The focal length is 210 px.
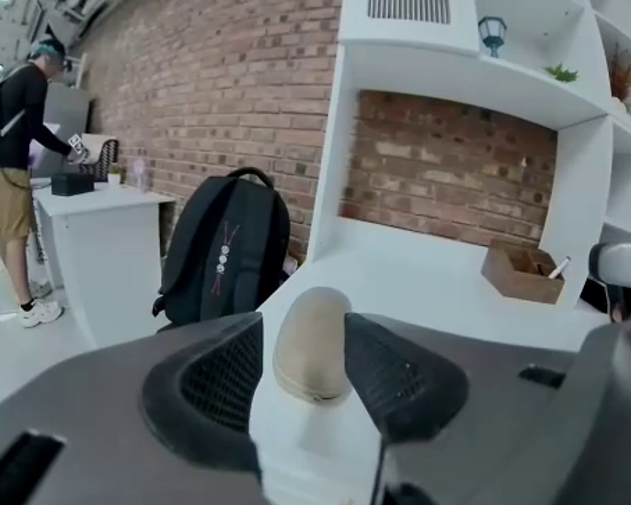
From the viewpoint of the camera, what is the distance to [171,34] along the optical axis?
642mm

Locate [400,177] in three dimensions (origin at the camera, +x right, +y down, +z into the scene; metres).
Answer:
(0.292, -0.244, 0.651)

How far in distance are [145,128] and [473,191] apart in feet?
5.474

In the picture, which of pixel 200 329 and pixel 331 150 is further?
pixel 331 150

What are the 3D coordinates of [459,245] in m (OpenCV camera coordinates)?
(0.450, -0.007, 0.598)

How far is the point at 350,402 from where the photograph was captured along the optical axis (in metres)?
0.200

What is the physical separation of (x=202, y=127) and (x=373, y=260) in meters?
0.932

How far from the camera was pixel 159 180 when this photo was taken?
0.950 m

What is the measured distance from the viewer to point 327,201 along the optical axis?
1.599 feet

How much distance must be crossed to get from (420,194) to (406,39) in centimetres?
47.1

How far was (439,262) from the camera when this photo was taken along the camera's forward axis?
62.8cm

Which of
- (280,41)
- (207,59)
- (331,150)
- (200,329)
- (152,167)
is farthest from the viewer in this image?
(152,167)

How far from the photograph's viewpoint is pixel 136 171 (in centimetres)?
85.9

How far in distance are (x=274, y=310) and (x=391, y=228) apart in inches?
18.87

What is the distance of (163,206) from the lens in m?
0.991

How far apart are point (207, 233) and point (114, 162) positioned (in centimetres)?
132.1

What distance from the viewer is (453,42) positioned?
24.4 cm

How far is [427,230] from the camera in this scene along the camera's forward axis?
68.1 centimetres

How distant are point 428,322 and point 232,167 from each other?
86.1cm

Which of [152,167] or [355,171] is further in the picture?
[152,167]

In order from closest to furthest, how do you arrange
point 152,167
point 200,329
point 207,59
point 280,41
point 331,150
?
point 200,329
point 331,150
point 280,41
point 207,59
point 152,167

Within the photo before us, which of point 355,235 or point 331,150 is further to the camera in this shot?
point 355,235

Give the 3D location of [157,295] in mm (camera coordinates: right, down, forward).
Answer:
(-867, 274, 1007)
